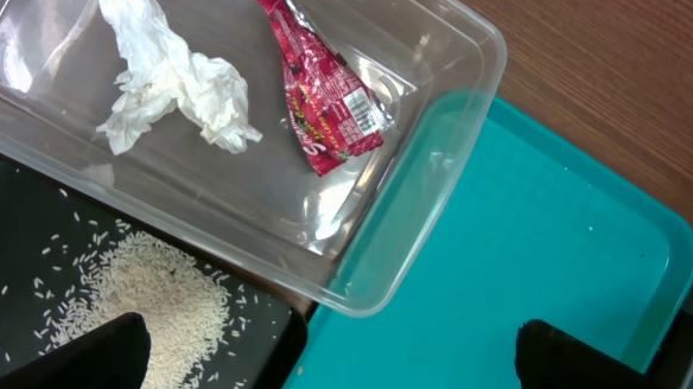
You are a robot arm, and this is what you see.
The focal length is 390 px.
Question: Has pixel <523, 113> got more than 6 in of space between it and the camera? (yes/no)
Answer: yes

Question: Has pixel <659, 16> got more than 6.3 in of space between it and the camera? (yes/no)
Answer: yes

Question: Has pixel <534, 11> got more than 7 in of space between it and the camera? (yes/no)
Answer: yes

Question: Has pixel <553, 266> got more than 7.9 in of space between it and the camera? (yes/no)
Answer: yes

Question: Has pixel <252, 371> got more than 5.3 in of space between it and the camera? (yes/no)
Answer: yes

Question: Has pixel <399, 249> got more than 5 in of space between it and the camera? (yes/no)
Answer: yes

